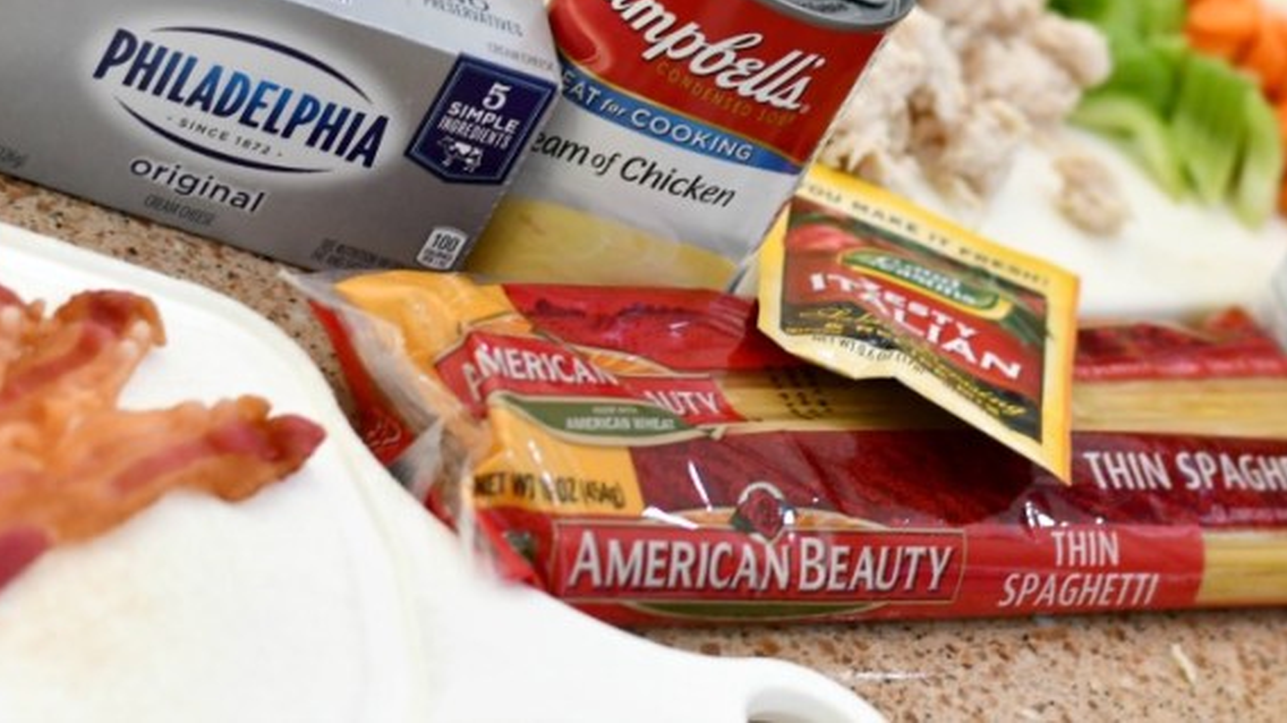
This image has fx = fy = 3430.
Query: Not the pixel distance, the real one: how far is the campbell's soup can at (x=694, y=66) from the philadelphia cream cheese box at (x=223, y=66)? Give it in centimeters. Return JSON.
Result: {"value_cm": 9.3}
Query: depth from camera for the philadelphia cream cheese box at (x=223, y=66)
Give it in centimeters. Return JSON.
Result: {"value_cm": 67.6}
